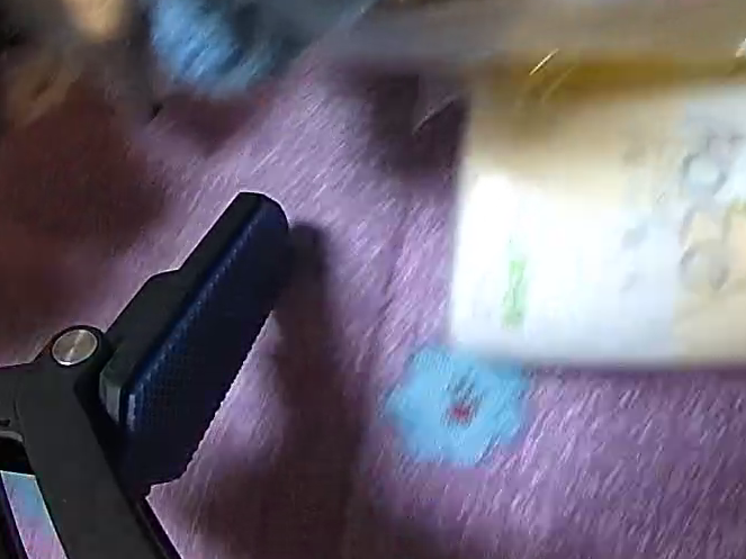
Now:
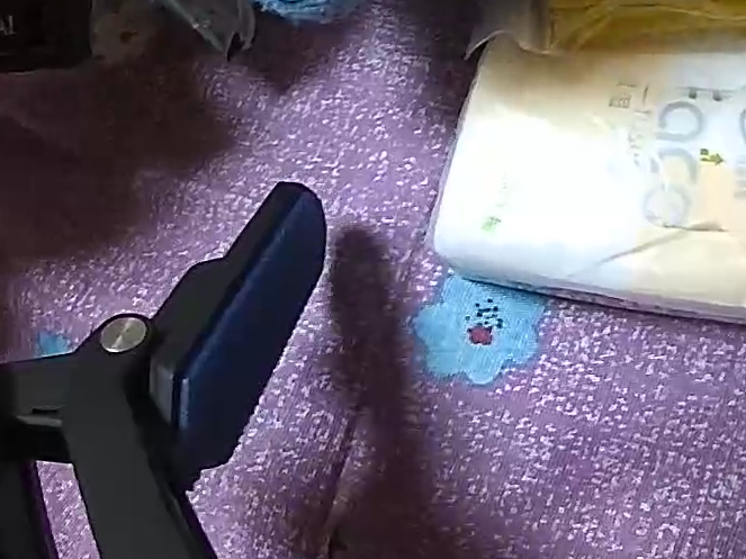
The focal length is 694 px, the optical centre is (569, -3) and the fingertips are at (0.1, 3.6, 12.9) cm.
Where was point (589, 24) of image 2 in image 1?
[558, 69]
